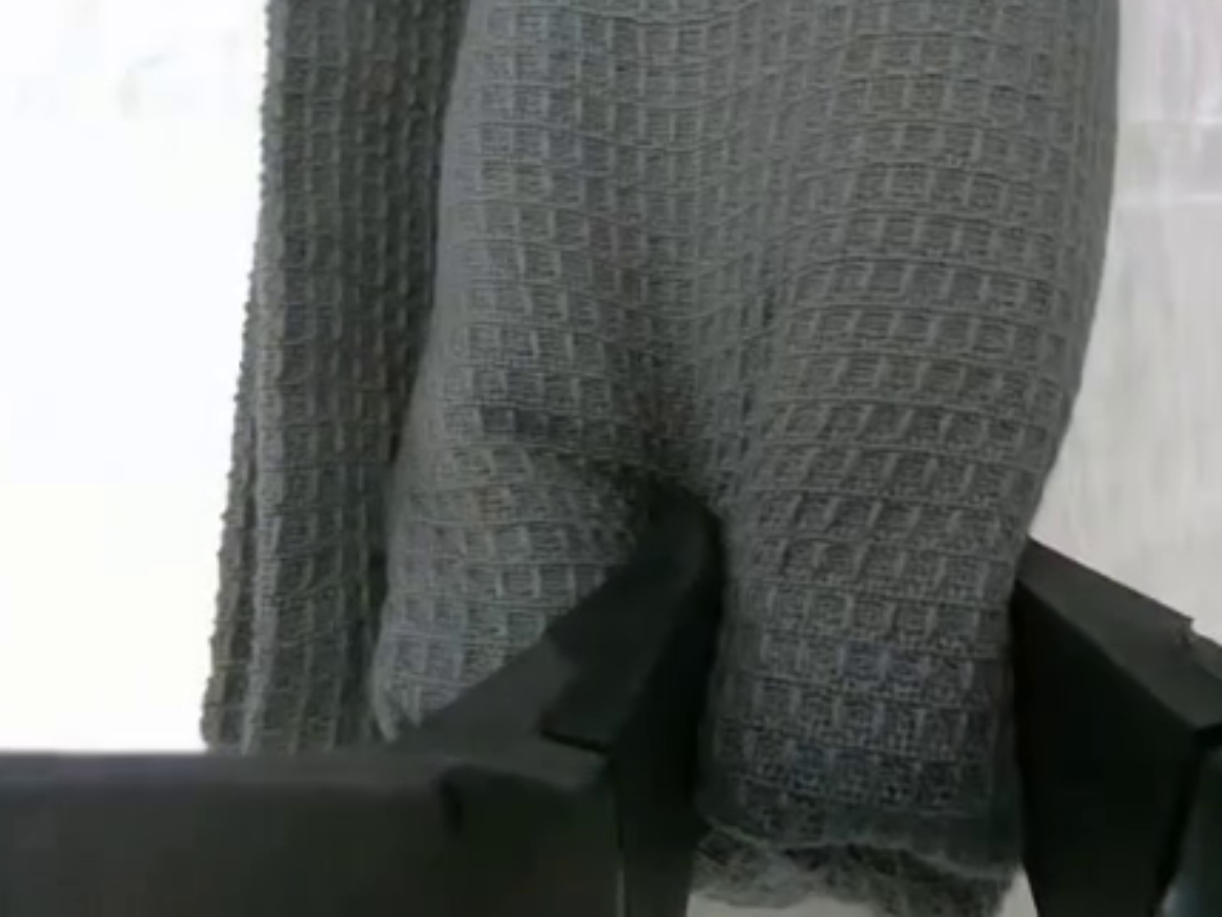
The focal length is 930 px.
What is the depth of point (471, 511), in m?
0.095
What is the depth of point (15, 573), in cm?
11.4
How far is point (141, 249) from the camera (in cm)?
12.8
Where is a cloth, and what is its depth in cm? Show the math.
Position in the image: (693, 129)
Opposite edges: (246, 333), (1069, 410)
Apparent span = √((1069 − 246)² + (410 − 333)²) = 827 px
Physical span ≈ 9.1 cm
Distance from the camera = focal length × physical span ÷ apparent span = 930 × 9.1 ÷ 827 = 10.2 cm
